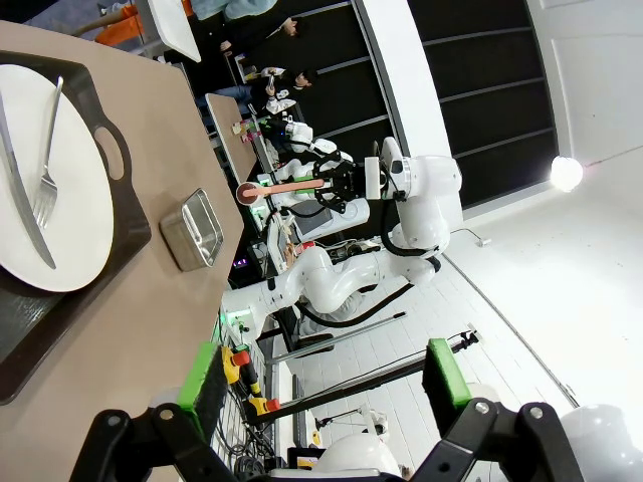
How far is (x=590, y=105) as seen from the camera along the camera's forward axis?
3.996m

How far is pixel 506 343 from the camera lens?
2.940 metres

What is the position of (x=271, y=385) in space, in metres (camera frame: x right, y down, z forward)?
(-0.185, 0.526, 1.314)

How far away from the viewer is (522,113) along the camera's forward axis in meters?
4.974

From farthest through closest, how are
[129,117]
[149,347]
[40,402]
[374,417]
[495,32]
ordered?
[495,32]
[374,417]
[129,117]
[149,347]
[40,402]

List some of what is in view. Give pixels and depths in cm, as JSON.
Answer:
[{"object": "tray", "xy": [132, 226], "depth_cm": 47.8}, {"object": "table", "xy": [172, 132], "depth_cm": 80.6}]

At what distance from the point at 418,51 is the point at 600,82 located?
2672mm

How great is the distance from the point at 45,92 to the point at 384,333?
3.798 m

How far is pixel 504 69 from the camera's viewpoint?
4692mm

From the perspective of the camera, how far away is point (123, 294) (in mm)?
423

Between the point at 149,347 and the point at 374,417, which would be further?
the point at 374,417

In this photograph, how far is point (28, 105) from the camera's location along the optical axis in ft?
0.923

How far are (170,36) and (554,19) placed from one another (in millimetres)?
5643

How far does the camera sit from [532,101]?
4909 millimetres

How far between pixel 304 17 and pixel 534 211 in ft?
14.235

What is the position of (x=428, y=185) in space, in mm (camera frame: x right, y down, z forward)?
(225, -128, 732)

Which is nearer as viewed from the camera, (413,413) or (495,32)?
(413,413)

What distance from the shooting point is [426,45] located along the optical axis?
4.486 m
